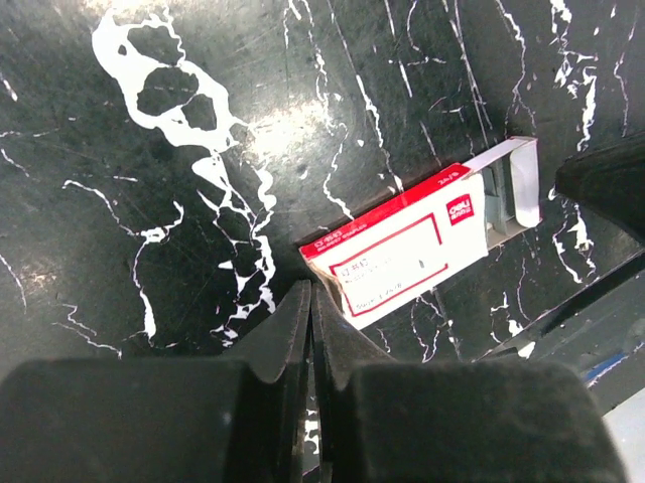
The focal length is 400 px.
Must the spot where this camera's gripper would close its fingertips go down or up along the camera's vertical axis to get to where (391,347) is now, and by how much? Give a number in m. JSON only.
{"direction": "down", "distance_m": 0.029}

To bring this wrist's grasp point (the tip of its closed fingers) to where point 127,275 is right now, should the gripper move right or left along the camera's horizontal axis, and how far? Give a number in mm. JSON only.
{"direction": "left", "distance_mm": 58}

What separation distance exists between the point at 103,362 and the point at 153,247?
97 millimetres

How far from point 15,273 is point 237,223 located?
0.218 feet

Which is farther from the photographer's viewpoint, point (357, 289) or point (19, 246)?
point (357, 289)

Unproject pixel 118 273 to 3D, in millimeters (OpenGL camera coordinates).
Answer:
(-63, -9, -125)

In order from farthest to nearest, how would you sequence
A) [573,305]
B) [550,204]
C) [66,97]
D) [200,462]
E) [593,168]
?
[573,305] → [550,204] → [593,168] → [66,97] → [200,462]

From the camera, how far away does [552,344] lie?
23.1cm

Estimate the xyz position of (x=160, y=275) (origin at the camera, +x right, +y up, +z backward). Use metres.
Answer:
(-0.051, -0.010, -0.130)

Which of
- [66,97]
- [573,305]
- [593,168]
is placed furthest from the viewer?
[573,305]

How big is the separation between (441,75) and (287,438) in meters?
0.122

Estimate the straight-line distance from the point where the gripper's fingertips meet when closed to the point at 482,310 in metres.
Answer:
0.093

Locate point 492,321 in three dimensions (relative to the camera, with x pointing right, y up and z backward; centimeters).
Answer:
(8.9, -3.8, -19.6)

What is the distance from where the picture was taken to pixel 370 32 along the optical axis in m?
0.119

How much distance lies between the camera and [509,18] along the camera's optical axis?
0.430ft

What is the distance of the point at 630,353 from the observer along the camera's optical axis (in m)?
0.258

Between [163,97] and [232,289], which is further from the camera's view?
[232,289]

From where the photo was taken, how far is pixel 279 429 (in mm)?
54

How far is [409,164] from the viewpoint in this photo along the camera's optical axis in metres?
0.143

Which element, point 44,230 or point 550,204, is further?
point 550,204

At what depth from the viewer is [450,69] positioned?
5.21 inches

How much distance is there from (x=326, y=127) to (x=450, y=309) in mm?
106

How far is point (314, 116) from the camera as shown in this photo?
0.407 ft

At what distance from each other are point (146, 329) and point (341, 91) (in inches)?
4.07

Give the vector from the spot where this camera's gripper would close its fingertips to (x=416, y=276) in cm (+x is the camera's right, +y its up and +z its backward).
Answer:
(4.0, 0.6, 0.0)

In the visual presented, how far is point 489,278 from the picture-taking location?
18.2 cm

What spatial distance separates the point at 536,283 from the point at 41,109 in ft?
0.693
